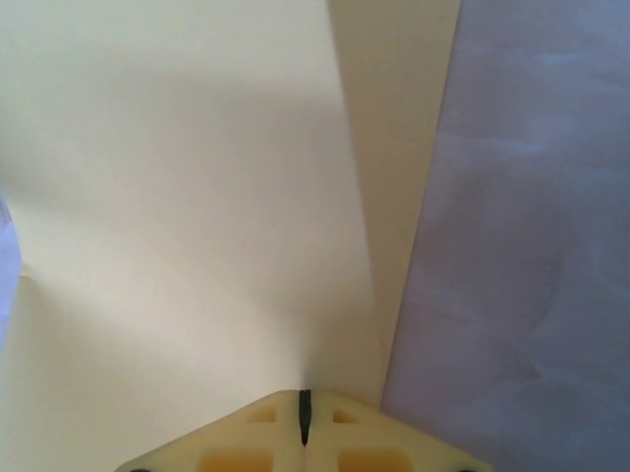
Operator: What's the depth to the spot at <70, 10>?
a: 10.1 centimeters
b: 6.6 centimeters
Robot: a
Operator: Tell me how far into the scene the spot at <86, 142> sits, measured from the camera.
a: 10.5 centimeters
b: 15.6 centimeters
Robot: a
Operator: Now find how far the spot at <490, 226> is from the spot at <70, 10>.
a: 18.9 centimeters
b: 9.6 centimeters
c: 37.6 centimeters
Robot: b
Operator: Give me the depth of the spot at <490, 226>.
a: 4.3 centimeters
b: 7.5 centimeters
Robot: b
